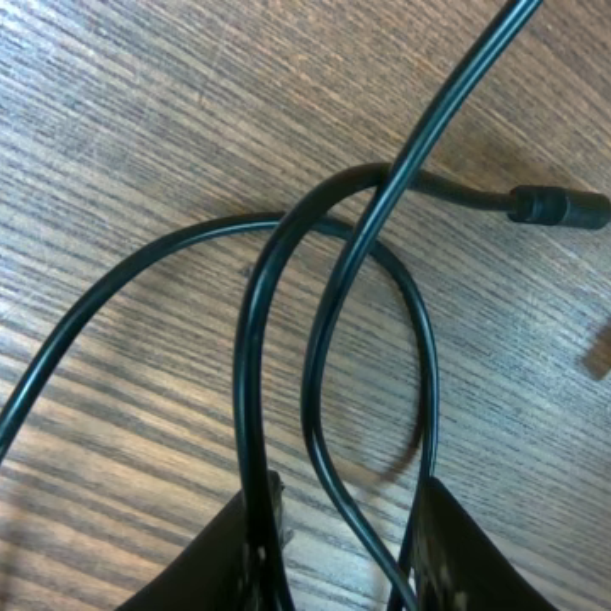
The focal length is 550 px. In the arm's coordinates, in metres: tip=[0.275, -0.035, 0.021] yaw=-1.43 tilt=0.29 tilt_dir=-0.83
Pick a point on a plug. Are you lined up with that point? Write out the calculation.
Plug: pixel (554, 206)
Spot straight below the gripper: (318, 424)
Error right in the image ≈ 0.053 m
Error up in the image ≈ 0.046 m
Image right, in the arm's axes = (cos(yaw), sin(yaw)) = (cos(-1.43), sin(-1.43)) = (0.140, -0.990)
Image up, in the arm's axes = (-sin(yaw), cos(yaw)) = (0.990, 0.140)
Move = error right × image right + error up × image up = 0.053 × (0.140, -0.990) + 0.046 × (0.990, 0.140) = (0.053, -0.046) m
Target = tip + move = (0.275, -0.035) + (0.053, -0.046) = (0.328, -0.081) m
Length of the move = √(0.053² + (-0.046)²) = 0.070 m
Lined up (within 0.02 m)? 0.070 ≥ 0.02, so no
